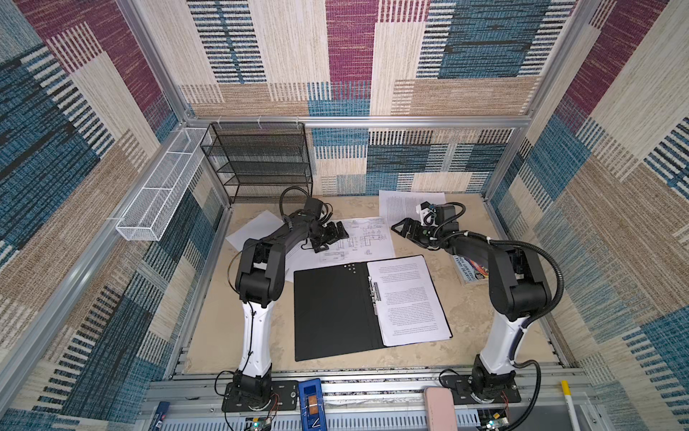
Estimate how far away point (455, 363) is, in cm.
80.4
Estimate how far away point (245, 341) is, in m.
0.629
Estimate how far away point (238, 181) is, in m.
1.167
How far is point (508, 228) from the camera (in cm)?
113.3
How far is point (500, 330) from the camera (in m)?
0.588
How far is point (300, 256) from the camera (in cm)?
104.5
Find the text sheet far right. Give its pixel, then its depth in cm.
(409, 309), 90.4 cm
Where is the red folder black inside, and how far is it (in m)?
(317, 321), 0.875 m
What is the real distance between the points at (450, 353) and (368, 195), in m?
0.720
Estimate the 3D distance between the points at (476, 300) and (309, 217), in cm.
62.4
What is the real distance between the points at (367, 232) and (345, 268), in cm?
18.6
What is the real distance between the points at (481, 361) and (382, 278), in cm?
39.5
